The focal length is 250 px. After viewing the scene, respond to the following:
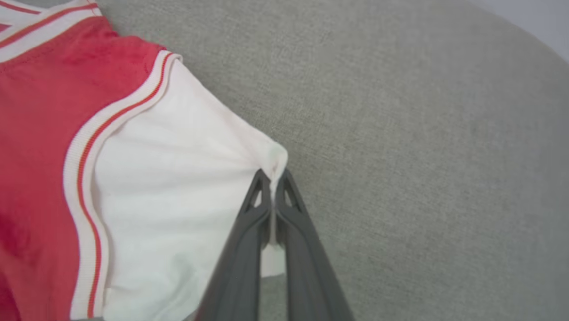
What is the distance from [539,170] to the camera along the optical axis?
20.6 cm

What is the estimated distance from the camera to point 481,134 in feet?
0.653

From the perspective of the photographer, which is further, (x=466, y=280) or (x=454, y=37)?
(x=454, y=37)

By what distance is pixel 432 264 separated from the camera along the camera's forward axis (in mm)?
170

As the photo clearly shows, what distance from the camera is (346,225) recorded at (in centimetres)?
16.4

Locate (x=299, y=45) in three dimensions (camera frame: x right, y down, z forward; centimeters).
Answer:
(1.1, -8.6, 18.3)

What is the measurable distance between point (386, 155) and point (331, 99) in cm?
5.6

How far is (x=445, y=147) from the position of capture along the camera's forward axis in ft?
0.622

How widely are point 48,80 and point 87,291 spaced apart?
12.9cm

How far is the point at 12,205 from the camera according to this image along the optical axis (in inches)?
4.85

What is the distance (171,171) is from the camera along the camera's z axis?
0.437 feet

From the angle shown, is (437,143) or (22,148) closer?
(22,148)

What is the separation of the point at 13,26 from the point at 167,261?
0.183m

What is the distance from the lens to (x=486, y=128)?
0.201 metres

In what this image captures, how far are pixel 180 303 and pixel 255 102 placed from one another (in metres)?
0.131

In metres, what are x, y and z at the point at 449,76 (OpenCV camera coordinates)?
(0.136, -0.070, 0.206)

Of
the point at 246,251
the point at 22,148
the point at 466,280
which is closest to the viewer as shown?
the point at 246,251

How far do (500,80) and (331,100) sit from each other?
164 mm

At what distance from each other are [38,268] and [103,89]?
10.9cm

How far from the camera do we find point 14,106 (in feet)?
0.429

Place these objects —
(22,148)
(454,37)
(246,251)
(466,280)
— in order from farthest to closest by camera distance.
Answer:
(454,37) > (466,280) > (22,148) > (246,251)

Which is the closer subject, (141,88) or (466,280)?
(141,88)

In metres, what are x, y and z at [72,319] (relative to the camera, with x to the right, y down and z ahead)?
(-0.118, 0.089, 0.124)
